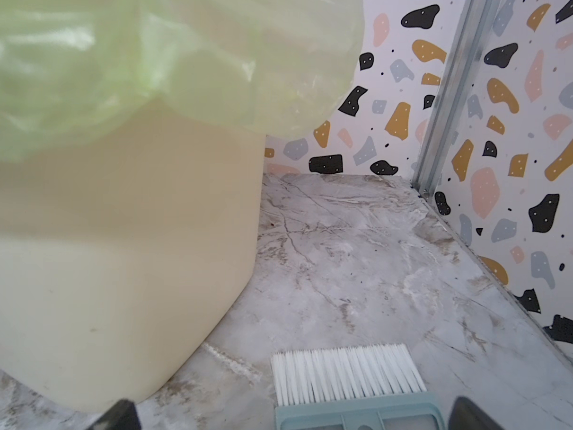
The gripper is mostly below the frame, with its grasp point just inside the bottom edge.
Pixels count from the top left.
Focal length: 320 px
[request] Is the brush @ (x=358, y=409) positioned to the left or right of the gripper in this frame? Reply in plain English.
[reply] Easy: right.
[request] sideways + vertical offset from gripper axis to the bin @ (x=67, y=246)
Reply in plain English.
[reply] The in-plane displacement from the gripper axis to the bin @ (x=67, y=246) amounts to 0.081 m to the left and 0.031 m up.
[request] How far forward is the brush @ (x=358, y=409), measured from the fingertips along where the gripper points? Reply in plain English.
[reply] About 0.076 m along the axis.
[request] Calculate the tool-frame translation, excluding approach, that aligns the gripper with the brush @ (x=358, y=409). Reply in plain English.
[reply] Move 0.045 m to the right and 0.103 m down.
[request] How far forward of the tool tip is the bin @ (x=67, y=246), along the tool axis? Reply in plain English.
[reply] Around 0.042 m to go.
